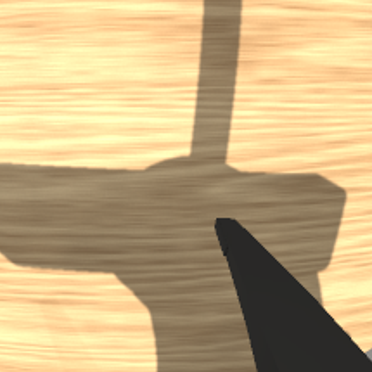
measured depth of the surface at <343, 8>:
19 cm
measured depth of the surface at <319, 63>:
19 cm
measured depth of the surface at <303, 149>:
21 cm
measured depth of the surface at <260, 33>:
19 cm
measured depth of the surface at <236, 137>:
20 cm
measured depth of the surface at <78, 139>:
19 cm
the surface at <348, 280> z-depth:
23 cm
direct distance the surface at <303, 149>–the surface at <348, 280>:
8 cm
